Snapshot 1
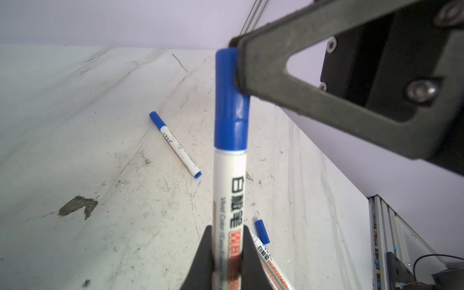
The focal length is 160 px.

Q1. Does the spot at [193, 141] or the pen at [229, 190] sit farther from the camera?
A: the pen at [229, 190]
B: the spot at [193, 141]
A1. B: the spot at [193, 141]

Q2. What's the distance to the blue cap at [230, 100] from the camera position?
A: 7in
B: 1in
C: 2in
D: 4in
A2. C: 2in

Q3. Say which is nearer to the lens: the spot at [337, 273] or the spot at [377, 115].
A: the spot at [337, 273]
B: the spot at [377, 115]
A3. B: the spot at [377, 115]

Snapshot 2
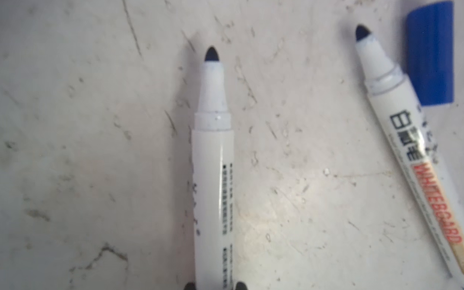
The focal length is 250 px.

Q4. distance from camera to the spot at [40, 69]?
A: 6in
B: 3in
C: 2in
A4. B: 3in

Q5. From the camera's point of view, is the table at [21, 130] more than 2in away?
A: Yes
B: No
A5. A: Yes

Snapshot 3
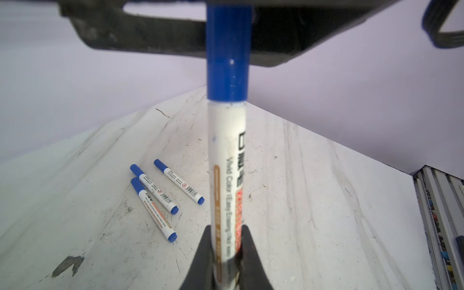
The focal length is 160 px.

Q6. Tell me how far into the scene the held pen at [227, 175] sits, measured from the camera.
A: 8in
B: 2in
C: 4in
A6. B: 2in

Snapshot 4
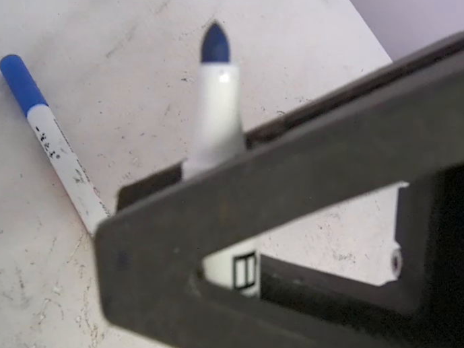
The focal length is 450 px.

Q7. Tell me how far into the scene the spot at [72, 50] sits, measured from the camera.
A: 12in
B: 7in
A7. A: 12in

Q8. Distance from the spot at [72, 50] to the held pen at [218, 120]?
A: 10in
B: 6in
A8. A: 10in

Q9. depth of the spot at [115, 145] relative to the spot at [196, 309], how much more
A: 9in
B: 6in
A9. A: 9in

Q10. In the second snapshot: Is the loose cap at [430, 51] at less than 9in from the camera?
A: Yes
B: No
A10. A: Yes

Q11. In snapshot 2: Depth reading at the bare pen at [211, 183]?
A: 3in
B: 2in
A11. A: 3in

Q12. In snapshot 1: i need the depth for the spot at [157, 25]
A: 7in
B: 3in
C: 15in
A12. C: 15in

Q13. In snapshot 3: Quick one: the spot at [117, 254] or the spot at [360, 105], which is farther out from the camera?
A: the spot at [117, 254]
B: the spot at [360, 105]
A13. B: the spot at [360, 105]

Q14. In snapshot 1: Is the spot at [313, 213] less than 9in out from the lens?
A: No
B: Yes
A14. A: No

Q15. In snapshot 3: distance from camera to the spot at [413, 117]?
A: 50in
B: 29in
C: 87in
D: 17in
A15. D: 17in

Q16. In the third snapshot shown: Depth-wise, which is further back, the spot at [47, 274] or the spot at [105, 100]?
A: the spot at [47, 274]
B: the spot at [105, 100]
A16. B: the spot at [105, 100]

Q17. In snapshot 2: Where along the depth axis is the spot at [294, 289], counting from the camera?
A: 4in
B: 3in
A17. A: 4in

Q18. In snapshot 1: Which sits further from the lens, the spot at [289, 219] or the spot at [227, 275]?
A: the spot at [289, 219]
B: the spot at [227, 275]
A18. A: the spot at [289, 219]

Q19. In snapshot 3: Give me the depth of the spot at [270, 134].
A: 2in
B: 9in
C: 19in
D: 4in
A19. C: 19in

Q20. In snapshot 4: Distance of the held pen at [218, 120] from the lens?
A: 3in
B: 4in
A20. A: 3in

